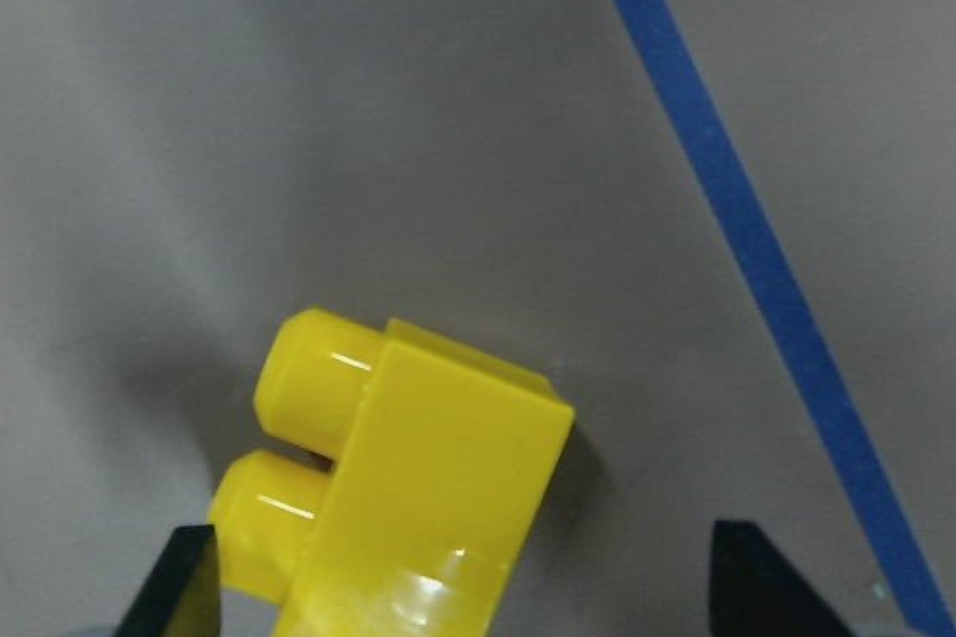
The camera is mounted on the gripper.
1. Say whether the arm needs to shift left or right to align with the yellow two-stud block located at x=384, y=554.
That's left.
